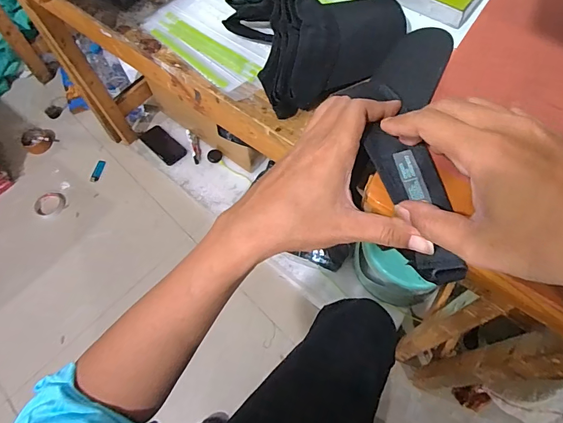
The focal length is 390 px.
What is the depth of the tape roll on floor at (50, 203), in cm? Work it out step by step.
Edge pixels: (34, 209), (66, 198)
Actual size across the view ~ 10.9 cm
Apparent size = sqrt((66 - 34)**2 + (209 - 198)**2) = 34 px
Distance from the camera = focal length * actual size / apparent size = 390 * 10.9 / 34 = 125.0 cm
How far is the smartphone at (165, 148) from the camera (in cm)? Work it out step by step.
Edge pixels: (147, 130), (180, 160)
Actual size across the view ~ 15.1 cm
Apparent size = sqrt((180 - 147)**2 + (160 - 130)**2) = 45 px
Distance from the camera = focal length * actual size / apparent size = 390 * 15.1 / 45 = 130.9 cm
